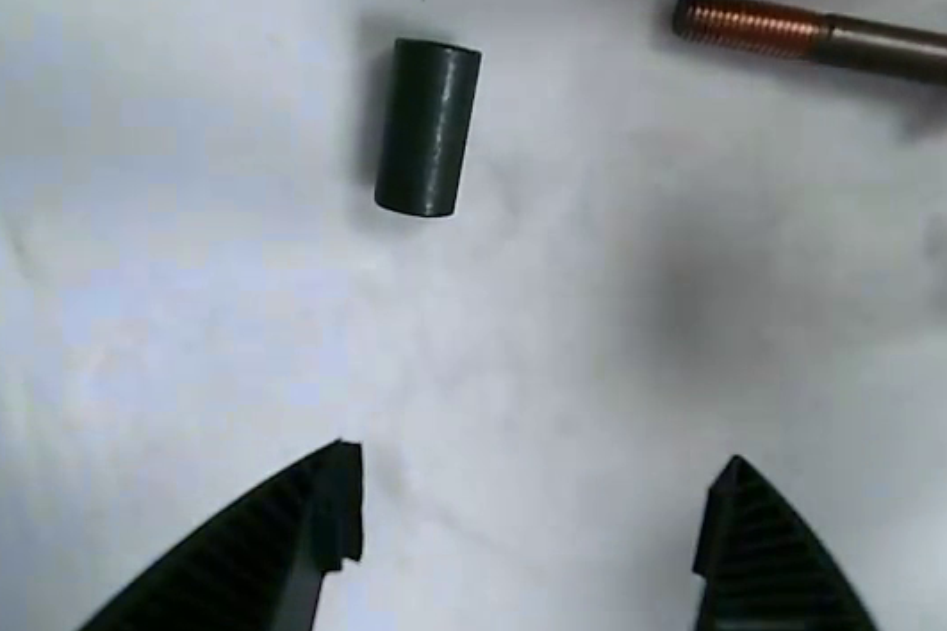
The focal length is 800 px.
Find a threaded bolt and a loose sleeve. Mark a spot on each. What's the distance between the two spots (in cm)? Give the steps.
Threaded bolt: at (815, 38), depth ≈ 16.3 cm
Loose sleeve: at (428, 127), depth ≈ 16.3 cm
Difference across the image ≈ 8.0 cm
Depth difference = 16.3 - 16.3 = 0.0 cm
Straight-line distance = √(difference across the image² + depth difference²) = √(8.0² + 0.0²) = 8.0 cm
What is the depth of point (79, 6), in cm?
17.9
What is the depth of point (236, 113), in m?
0.187
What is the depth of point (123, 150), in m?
0.189
